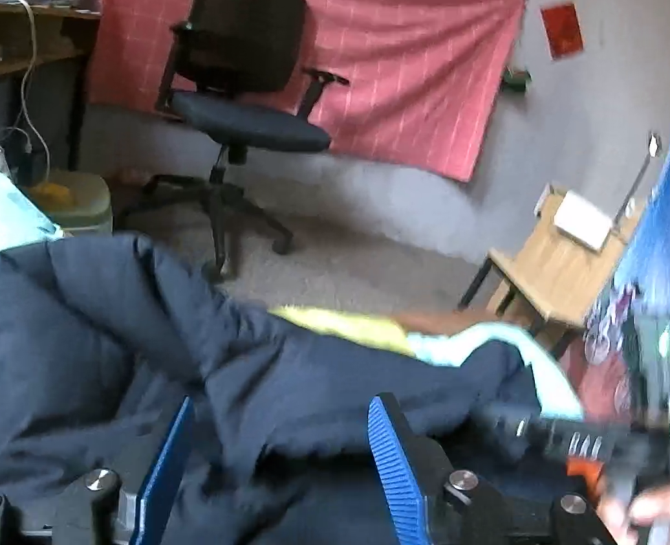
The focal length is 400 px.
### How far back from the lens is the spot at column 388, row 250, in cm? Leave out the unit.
197.7

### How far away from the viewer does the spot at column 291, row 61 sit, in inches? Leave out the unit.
53.0

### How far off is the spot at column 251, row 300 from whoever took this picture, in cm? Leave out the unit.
118.8

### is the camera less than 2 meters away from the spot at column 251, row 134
yep

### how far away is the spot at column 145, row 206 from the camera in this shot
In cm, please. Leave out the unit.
122.0

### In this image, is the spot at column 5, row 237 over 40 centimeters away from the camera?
nope

